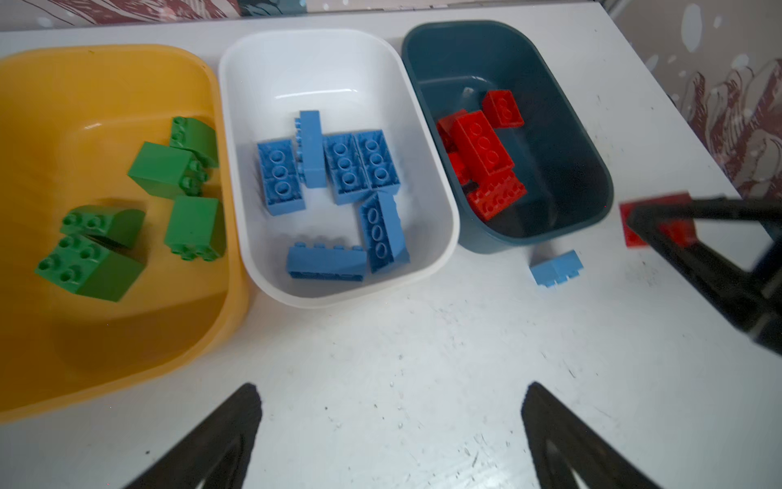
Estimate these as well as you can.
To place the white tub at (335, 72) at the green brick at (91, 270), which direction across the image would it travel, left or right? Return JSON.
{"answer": "left"}

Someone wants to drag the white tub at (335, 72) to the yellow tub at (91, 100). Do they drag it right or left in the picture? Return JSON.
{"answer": "left"}

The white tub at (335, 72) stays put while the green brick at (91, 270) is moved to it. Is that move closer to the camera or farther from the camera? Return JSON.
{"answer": "farther"}

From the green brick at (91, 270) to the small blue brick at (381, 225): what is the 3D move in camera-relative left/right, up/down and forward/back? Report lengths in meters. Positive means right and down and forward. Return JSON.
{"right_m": 0.196, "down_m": -0.032, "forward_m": 0.059}

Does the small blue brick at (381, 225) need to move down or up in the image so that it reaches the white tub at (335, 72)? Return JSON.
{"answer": "up"}

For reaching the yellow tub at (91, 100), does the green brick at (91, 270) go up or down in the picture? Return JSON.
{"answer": "up"}

